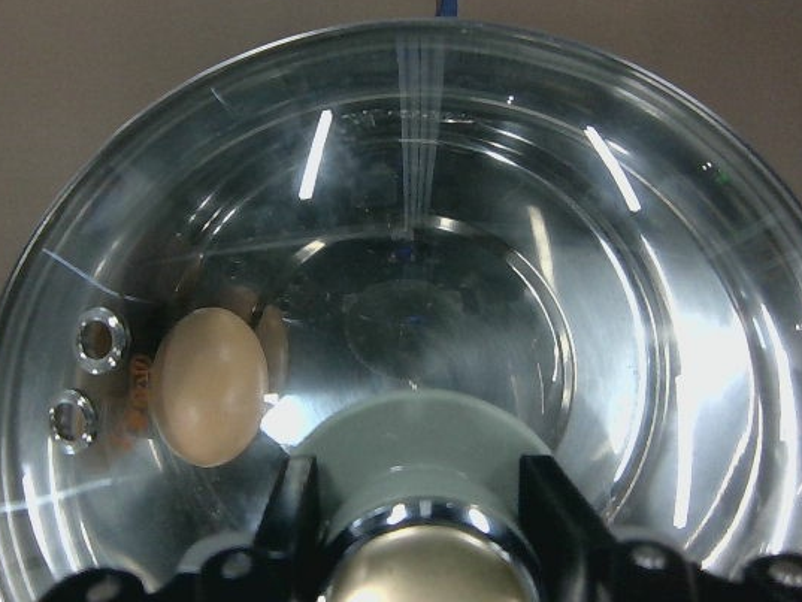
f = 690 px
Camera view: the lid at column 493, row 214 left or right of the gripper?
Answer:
Right
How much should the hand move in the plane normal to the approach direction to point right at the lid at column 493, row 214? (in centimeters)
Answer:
Right by 3.9 cm, then up by 5.6 cm
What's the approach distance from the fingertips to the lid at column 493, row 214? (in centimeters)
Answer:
12.5 cm
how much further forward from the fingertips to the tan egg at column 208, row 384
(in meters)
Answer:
0.091 m
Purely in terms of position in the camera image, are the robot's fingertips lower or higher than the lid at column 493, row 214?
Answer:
Lower
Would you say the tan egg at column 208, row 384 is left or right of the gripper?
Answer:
Left
